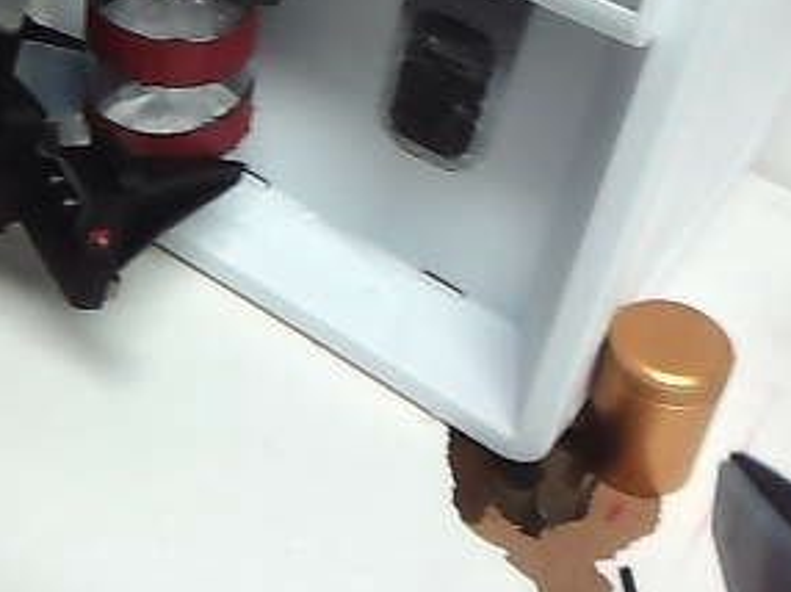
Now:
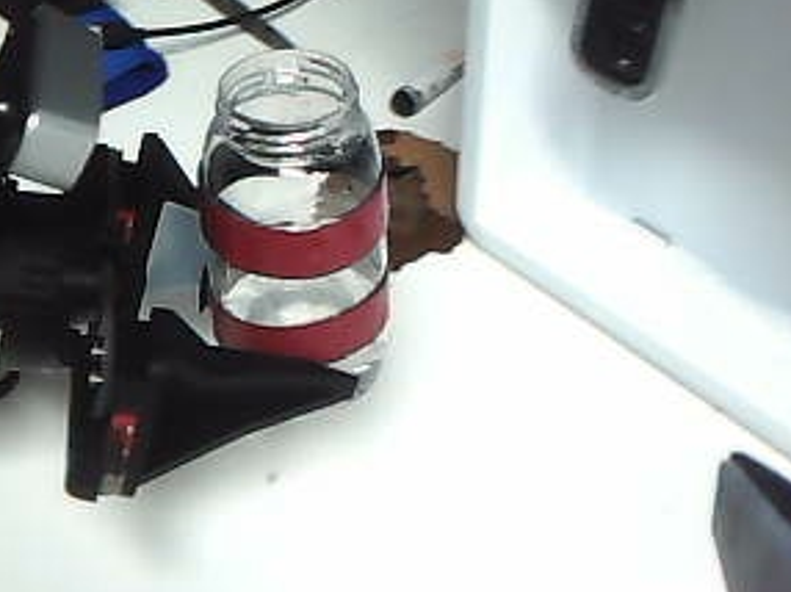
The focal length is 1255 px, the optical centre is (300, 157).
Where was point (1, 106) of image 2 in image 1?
moved
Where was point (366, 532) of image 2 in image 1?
out of view
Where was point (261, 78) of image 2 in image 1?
moved
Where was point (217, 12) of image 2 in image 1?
out of view
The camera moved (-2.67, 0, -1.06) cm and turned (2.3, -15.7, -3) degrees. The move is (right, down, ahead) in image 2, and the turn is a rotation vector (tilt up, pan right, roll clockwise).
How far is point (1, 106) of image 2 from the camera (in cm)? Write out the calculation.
Same point in image 1: it moved, so can't triangulate
Depth by eye ≈ 38.3 cm
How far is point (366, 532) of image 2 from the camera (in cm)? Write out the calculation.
Same point in image 1: out of view, so can't triangulate
Depth by eye ≈ 48.7 cm
